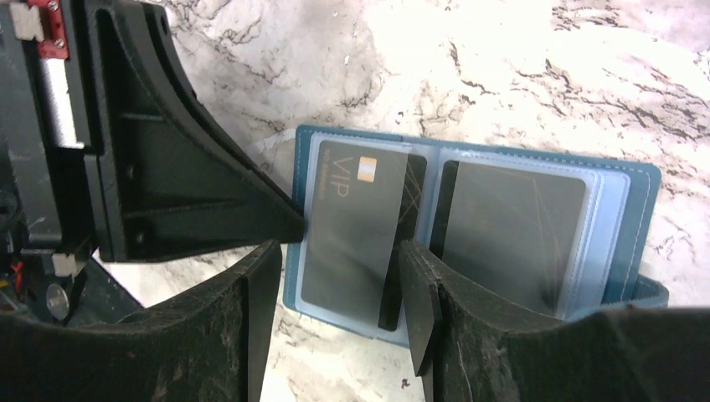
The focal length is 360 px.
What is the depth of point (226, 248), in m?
0.170
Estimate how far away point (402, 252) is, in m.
0.155
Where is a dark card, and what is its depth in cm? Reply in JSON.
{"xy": [509, 209], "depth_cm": 14.7}
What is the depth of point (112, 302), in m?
0.283
